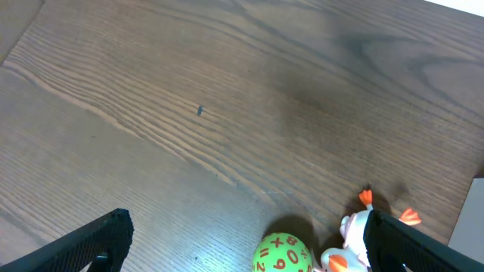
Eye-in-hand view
Operator: If the white-and-pink bird toy were nudged toward the picture's centre line, which way would it travel, right or left?
Robot: Left.
Operator: Relative to the white-and-pink bird toy, is steering to the right a move away from or toward it?
Robot: Toward.
